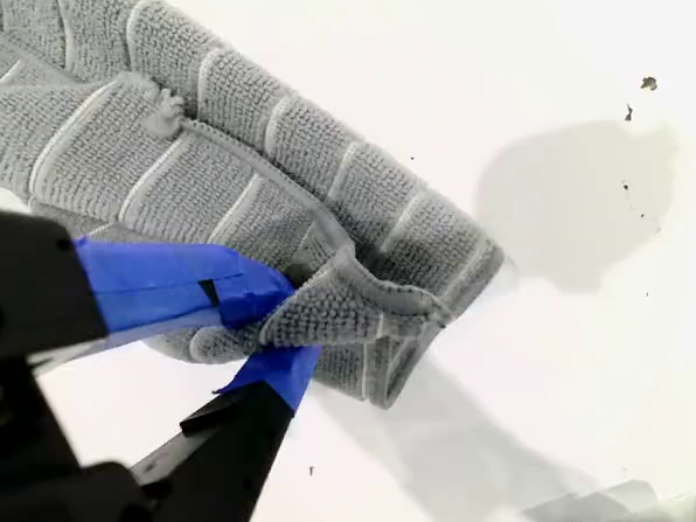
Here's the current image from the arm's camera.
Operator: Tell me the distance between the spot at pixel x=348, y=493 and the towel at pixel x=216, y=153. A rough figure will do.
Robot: Approximately 15cm.
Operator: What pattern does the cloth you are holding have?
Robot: It has thin, light stripes running across it.
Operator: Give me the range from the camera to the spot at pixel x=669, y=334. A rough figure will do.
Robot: Approximately 16cm.
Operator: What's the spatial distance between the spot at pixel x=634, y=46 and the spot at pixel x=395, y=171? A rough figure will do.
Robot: Approximately 7cm.
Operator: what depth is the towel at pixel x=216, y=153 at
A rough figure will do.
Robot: Approximately 15cm.
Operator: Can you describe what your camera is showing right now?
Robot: My gripper is pinching a folded cloth above a pale surface that has a few dark specks and shadows on it.
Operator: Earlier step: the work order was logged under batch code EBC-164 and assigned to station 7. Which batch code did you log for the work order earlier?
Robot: EBC-164
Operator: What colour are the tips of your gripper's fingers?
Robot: The fingertips are blue.
